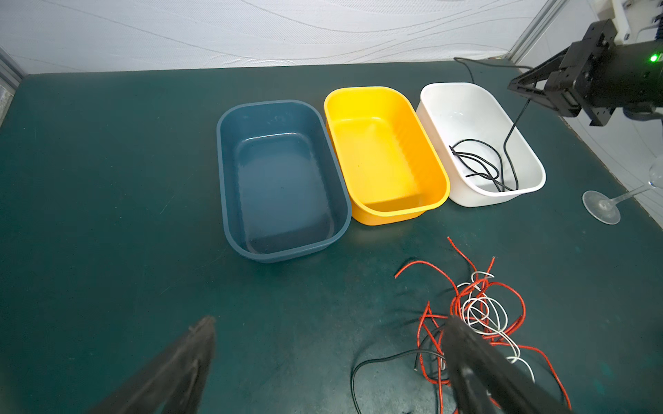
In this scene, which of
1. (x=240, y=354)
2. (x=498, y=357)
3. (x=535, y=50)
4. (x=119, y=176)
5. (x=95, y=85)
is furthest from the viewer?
(x=535, y=50)

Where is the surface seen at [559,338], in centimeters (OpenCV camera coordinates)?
(33.3, 18.7, 33.1)

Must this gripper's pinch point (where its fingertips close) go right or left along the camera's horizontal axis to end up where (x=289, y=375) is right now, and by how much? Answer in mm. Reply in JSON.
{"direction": "left", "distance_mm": 44}

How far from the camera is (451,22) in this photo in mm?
574

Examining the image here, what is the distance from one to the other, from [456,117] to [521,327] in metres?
0.392

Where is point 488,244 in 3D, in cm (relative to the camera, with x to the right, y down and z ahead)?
(27.1, 7.1, 38.8)

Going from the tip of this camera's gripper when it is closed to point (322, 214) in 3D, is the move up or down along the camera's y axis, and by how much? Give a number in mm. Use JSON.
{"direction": "up", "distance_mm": 28}

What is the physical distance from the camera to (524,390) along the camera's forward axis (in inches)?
2.39

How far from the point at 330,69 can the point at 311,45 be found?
0.066 metres

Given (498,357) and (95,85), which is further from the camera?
(95,85)

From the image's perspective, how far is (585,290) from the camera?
1.211ft

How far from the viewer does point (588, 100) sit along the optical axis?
0.824 feet

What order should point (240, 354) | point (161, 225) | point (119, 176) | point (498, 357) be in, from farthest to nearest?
1. point (119, 176)
2. point (161, 225)
3. point (240, 354)
4. point (498, 357)

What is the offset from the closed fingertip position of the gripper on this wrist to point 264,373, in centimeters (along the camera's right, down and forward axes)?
(-7.3, 14.2, 18.0)

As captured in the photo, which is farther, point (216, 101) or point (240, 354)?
point (216, 101)

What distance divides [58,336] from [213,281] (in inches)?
6.66

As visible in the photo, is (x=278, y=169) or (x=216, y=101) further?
(x=216, y=101)

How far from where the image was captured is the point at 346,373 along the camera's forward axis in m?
0.284

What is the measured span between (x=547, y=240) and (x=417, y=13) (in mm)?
519

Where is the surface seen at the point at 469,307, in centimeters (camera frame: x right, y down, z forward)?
(19.9, 14.2, 32.4)

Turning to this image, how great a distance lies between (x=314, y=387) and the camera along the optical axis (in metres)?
0.274

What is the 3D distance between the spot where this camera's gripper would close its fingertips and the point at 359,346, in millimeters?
245

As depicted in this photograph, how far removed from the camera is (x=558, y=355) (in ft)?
1.053

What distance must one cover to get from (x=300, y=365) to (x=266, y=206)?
0.680 ft

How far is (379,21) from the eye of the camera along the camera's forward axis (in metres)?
0.529

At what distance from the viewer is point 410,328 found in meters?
0.316

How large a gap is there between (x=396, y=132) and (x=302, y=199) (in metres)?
0.232
